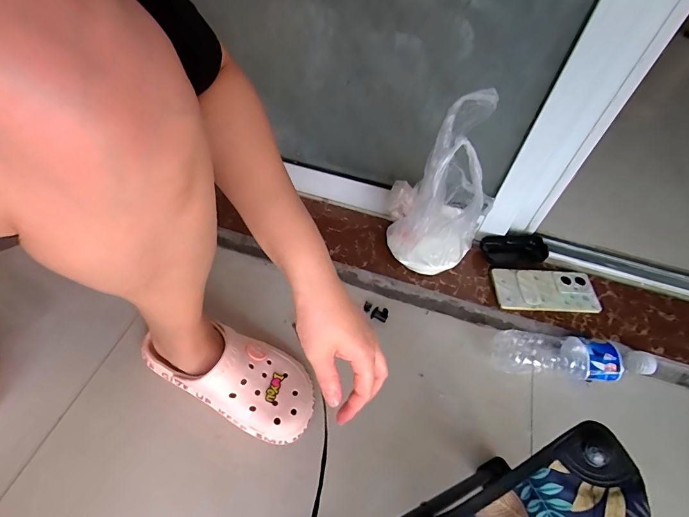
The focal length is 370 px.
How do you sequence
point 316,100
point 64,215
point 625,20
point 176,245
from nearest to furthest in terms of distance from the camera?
point 64,215
point 176,245
point 625,20
point 316,100

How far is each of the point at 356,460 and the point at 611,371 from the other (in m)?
0.371

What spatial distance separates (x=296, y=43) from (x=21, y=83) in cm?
46.4

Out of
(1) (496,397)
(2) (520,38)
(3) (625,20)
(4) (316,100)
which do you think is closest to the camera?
(3) (625,20)

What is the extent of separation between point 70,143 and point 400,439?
1.620ft

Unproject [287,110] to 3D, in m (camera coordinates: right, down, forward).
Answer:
(-0.094, -0.244, 0.613)

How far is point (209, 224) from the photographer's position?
278mm

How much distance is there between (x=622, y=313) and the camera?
589 millimetres

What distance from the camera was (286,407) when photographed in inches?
18.37

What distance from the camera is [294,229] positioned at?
1.080ft

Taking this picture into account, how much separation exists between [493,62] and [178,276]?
19.39 inches

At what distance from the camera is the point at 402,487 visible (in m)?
0.464

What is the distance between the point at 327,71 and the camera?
0.540 m

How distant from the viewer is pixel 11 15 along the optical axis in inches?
5.17

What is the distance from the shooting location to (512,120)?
524 mm

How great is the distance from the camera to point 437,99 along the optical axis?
499mm

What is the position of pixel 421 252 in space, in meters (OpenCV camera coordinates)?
(0.121, -0.010, 0.589)

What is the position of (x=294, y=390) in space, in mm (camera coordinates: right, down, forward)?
(-65, 171, 481)

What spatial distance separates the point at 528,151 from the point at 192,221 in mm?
479

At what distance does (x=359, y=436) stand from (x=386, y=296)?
0.708 ft

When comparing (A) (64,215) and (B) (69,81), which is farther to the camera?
(A) (64,215)

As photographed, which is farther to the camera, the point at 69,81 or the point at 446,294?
the point at 446,294

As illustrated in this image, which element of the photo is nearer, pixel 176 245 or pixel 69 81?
pixel 69 81
